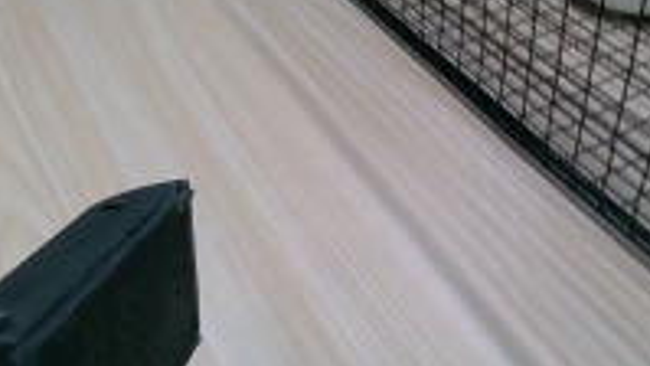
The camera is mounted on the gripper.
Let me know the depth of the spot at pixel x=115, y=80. From the lens, the spot at pixel x=115, y=80 is about 12.0 inches away.
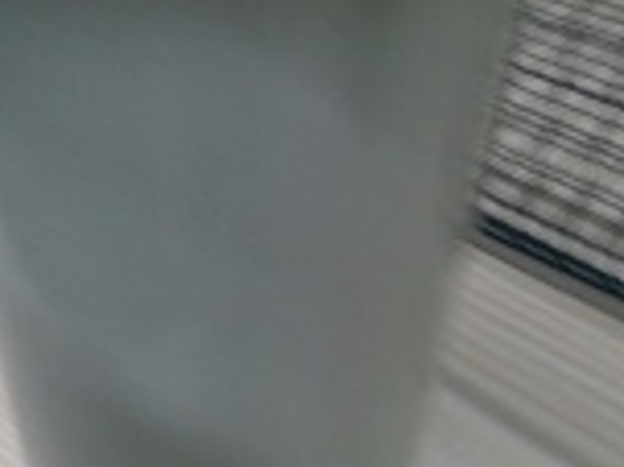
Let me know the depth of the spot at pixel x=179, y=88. From the lens, the spot at pixel x=179, y=88 is about 4.0 inches away.
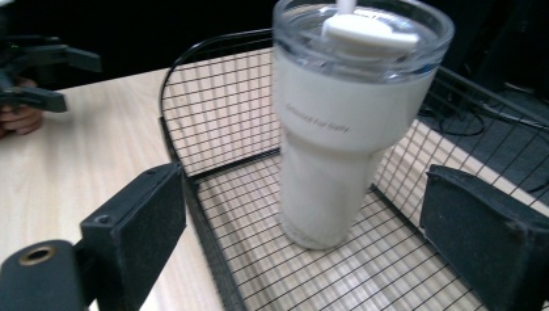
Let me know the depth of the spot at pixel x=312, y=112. From the lens, the spot at pixel x=312, y=112 is about 6.3 inches away.
